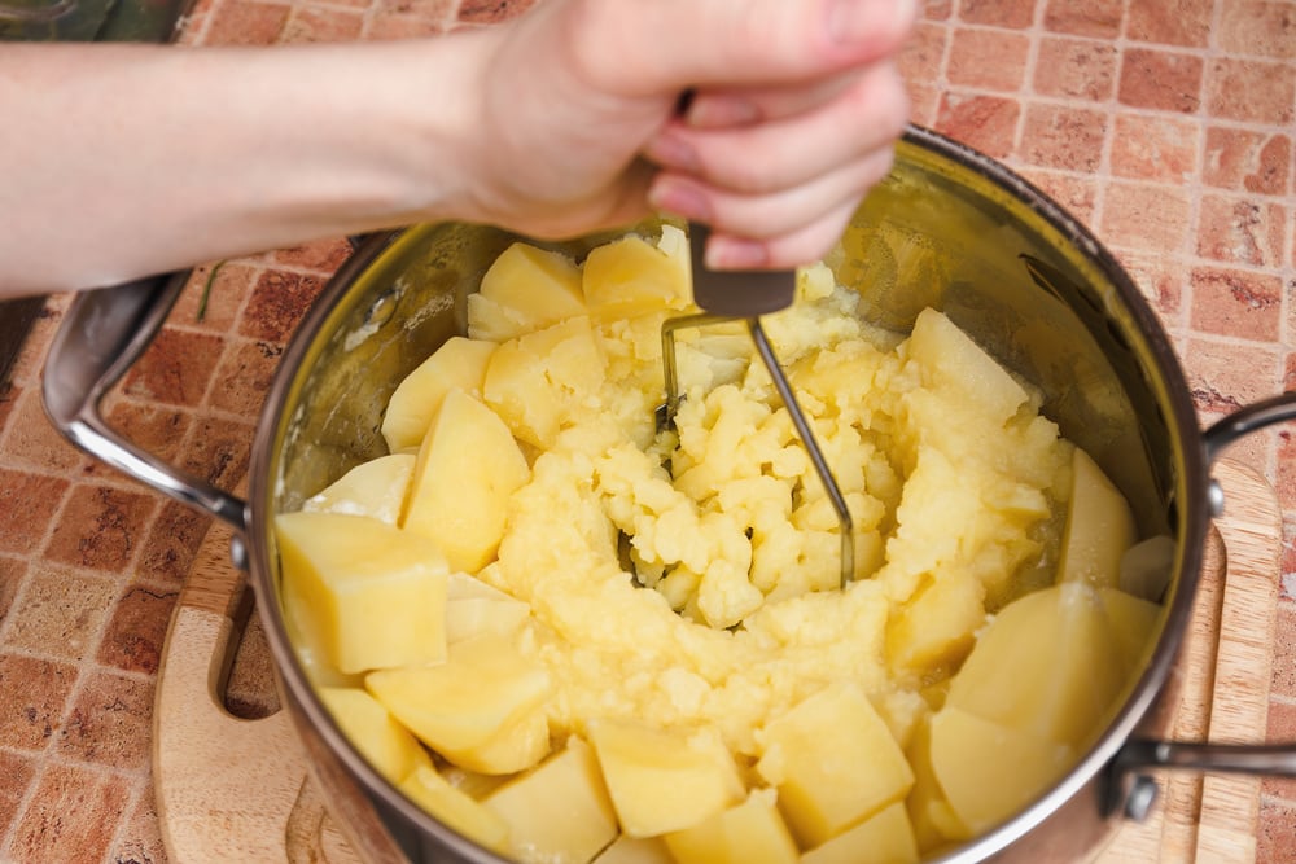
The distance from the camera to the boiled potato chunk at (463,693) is 46 centimetres.
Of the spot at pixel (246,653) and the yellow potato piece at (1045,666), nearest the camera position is the yellow potato piece at (1045,666).
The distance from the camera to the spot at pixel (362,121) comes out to 43 centimetres.
